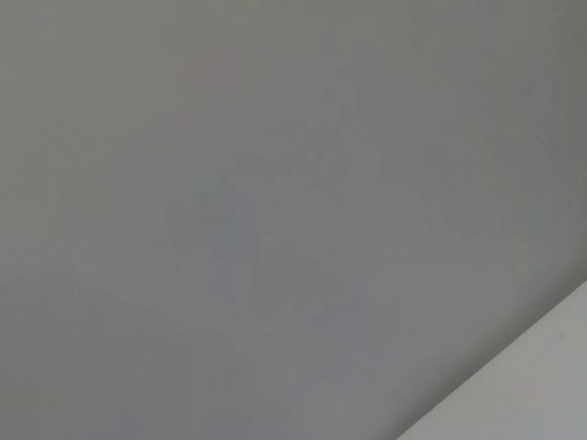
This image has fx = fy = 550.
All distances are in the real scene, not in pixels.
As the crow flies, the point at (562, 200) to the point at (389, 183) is 15.1 cm.
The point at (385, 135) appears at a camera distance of 44.7 cm.
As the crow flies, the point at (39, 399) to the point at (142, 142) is 22.2 cm.
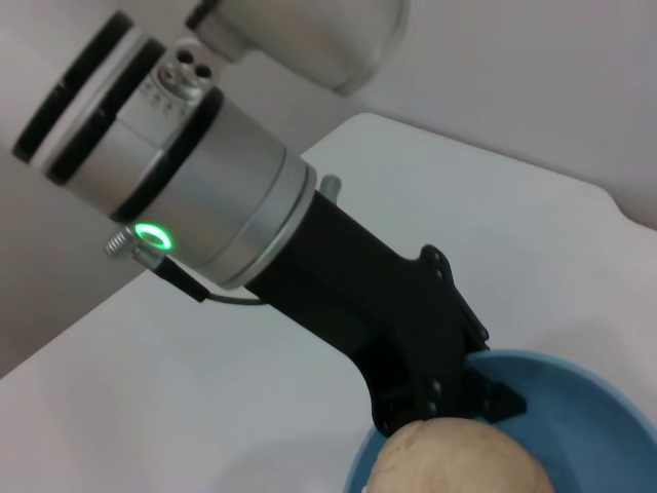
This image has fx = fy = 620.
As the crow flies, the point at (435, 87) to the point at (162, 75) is 44.7 cm.
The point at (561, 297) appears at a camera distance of 47.0 cm.
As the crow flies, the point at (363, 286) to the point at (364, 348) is 3.6 cm.
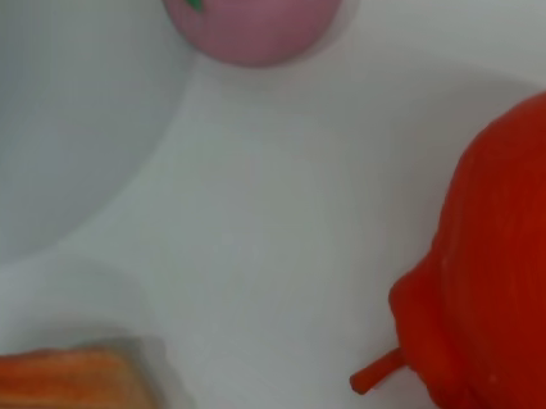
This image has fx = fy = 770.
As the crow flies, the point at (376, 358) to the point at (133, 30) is 13.8 cm.
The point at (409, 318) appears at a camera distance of 18.6 cm.
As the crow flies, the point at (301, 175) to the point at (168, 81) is 5.8 cm.
